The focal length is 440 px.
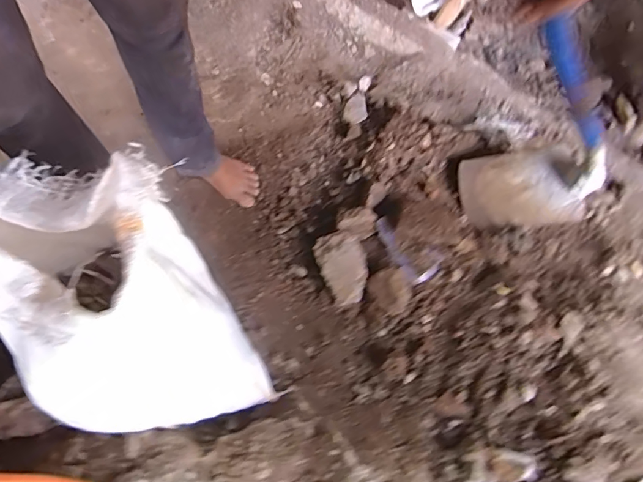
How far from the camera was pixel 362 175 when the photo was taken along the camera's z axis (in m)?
1.009

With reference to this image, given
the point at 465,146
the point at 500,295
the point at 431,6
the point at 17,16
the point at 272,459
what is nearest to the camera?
the point at 17,16

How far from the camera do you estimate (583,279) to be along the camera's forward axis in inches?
36.12

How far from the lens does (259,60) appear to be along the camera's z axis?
119.9 centimetres

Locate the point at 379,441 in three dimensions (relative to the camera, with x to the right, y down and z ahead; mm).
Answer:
(95, 337, 747)

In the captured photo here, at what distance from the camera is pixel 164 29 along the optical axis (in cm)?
62.4

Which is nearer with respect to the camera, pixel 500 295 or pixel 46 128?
pixel 46 128

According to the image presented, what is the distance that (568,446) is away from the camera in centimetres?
73.6

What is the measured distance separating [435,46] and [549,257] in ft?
1.981

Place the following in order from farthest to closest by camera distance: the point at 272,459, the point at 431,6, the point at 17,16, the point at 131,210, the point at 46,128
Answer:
the point at 431,6
the point at 272,459
the point at 46,128
the point at 17,16
the point at 131,210

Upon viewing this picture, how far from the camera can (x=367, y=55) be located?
1243 millimetres

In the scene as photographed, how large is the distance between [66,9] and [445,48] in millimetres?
1061

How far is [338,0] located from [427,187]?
0.631m

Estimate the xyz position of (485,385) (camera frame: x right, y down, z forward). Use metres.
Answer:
(0.287, 0.254, 0.796)

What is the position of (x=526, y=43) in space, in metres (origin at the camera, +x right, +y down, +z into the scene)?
(0.616, -0.596, 1.375)

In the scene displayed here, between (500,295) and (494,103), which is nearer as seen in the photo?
(500,295)

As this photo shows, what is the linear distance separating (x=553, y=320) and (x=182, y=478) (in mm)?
658

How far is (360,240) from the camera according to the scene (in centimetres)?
91.4

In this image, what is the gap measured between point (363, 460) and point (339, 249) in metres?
0.385

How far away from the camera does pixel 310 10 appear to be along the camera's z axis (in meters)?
1.270

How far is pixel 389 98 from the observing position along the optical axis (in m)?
1.124

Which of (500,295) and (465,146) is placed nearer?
(500,295)

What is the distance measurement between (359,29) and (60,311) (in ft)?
3.807
